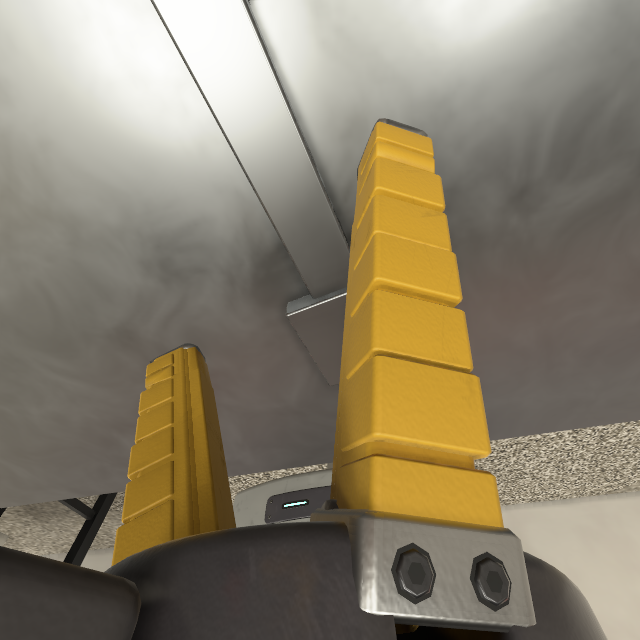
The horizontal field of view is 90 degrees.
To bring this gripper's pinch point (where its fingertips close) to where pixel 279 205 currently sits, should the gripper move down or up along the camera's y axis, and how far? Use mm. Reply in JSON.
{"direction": "up", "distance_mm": 64}

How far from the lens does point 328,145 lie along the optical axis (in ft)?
0.539

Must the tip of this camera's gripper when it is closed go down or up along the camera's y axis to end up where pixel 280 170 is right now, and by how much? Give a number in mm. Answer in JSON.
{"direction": "up", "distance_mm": 78}

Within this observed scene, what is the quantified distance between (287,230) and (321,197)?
2.6 cm

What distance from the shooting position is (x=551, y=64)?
145 mm

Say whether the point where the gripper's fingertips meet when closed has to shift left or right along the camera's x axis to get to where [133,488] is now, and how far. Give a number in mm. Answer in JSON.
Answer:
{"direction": "left", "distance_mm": 54}

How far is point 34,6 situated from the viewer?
0.135 metres

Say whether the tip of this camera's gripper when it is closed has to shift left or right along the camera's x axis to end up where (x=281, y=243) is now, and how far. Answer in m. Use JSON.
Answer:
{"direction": "left", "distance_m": 0.026}

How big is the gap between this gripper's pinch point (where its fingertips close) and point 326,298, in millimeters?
62

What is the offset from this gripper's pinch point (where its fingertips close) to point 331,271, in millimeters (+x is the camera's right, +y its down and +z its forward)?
(4, -32, 54)

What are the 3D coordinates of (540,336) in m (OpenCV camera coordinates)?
(0.164, 0.012, 0.237)

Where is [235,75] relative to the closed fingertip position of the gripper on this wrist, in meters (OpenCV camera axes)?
(-0.040, -0.109, -0.001)

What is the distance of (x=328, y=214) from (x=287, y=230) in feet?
0.081

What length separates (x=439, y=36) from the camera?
0.139m

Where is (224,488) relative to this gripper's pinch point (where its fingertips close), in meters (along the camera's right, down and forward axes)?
(-0.030, 0.047, -0.049)

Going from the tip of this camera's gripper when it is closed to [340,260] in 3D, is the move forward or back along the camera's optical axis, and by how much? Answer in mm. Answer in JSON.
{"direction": "forward", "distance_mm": 50}

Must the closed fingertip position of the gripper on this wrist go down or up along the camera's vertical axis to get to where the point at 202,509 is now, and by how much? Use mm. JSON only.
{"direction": "down", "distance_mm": 46}

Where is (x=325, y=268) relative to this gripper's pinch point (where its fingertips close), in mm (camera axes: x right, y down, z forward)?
(1, -33, 53)

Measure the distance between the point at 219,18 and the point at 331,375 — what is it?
0.204m

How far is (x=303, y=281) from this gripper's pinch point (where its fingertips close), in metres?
0.066
